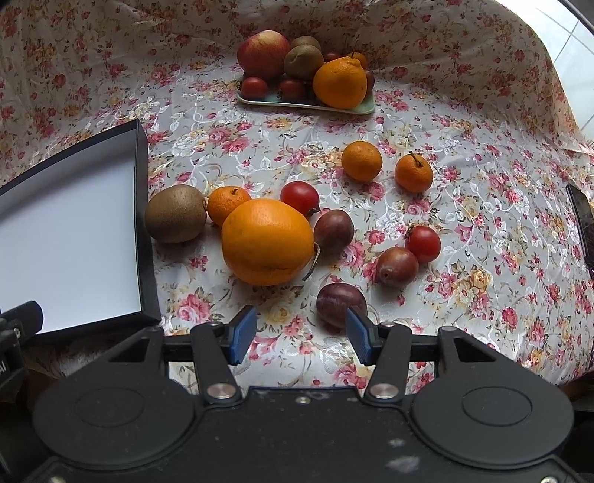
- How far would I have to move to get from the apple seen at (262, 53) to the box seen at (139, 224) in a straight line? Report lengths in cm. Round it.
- 26 centimetres
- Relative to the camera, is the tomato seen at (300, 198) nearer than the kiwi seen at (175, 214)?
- no
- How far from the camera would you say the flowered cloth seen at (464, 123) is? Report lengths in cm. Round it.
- 36 centimetres
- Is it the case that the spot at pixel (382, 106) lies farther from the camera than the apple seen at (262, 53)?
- yes
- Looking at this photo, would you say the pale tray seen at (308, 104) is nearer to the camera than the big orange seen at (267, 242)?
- no
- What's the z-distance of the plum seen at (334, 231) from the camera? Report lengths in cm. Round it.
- 22 centimetres
